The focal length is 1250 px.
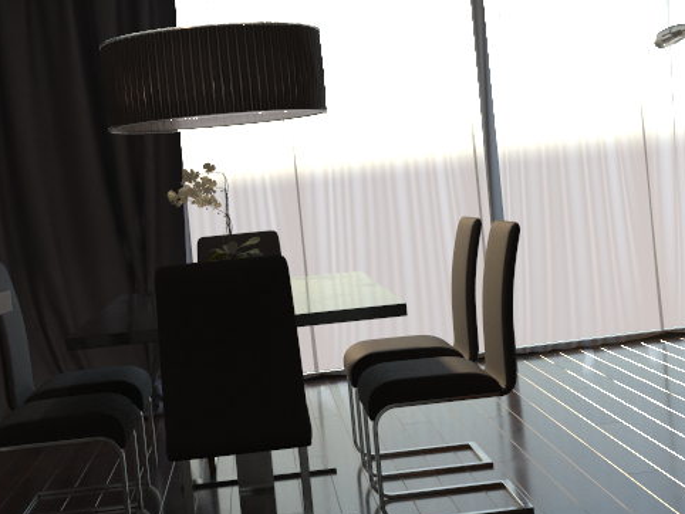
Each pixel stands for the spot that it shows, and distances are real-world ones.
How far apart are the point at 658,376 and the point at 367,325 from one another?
5.89ft

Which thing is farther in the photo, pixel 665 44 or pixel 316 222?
pixel 316 222

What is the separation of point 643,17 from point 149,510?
4.61m

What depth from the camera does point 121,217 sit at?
23.5 ft

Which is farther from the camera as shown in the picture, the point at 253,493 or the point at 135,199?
the point at 135,199

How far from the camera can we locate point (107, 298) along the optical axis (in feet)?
23.1

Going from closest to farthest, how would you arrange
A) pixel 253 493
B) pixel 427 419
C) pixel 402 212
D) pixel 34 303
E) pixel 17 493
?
pixel 253 493 < pixel 17 493 < pixel 427 419 < pixel 34 303 < pixel 402 212

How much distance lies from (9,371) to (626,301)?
14.0 feet

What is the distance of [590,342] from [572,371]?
33.1 inches

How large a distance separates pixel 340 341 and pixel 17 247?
75.9 inches

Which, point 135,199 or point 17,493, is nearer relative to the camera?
point 17,493

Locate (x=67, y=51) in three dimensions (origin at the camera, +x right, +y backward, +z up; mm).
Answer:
(-1510, -6883, 1131)

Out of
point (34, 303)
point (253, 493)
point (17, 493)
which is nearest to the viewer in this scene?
point (253, 493)

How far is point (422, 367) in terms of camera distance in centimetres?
433

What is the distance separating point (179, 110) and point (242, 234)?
5.22 feet

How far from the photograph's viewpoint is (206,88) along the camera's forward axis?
4176mm

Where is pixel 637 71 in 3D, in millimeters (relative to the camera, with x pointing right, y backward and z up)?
(1831, -7670, 1150)

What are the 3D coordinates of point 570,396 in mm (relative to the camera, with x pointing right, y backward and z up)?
(1122, -6146, -687)

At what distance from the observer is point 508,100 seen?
7576mm

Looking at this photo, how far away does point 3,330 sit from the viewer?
4.73m

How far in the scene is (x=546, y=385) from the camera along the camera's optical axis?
6528 mm

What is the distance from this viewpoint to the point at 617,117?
7698mm

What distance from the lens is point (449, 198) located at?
7.46m
